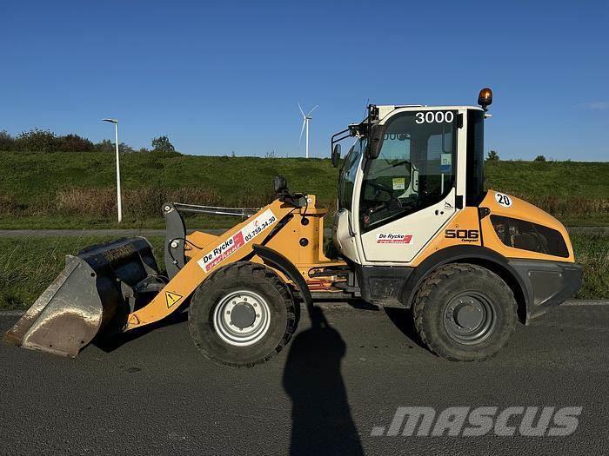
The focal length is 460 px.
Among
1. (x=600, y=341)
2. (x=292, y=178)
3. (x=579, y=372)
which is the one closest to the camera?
(x=579, y=372)

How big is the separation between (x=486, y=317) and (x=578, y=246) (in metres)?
7.40

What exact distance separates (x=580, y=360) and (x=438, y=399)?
1.77 metres

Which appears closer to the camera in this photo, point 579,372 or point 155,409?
point 155,409

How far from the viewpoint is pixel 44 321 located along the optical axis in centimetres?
401

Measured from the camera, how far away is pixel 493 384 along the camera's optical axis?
152 inches

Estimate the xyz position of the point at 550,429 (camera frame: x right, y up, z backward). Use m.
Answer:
(1.70, -1.40, -3.17)

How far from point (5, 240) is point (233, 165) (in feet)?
84.2

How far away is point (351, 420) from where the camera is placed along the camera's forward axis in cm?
329

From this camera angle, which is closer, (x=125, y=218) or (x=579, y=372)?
(x=579, y=372)

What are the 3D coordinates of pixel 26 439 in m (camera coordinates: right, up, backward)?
(-1.84, -1.40, -3.03)

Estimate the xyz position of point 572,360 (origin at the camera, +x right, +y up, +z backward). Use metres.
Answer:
(2.56, -1.28, -4.39)

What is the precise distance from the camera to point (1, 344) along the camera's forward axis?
479 centimetres

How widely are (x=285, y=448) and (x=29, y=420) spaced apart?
1862mm

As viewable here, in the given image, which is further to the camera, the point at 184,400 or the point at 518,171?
the point at 518,171

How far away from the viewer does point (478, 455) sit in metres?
2.87

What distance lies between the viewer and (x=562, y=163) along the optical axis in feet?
135

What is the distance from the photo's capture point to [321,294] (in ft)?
16.9

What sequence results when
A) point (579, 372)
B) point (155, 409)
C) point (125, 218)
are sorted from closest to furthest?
point (155, 409) < point (579, 372) < point (125, 218)

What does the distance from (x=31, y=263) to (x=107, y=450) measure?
623 centimetres

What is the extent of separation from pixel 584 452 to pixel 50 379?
4.11 meters

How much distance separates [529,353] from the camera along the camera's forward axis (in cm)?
457

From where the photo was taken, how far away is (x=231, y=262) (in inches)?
178
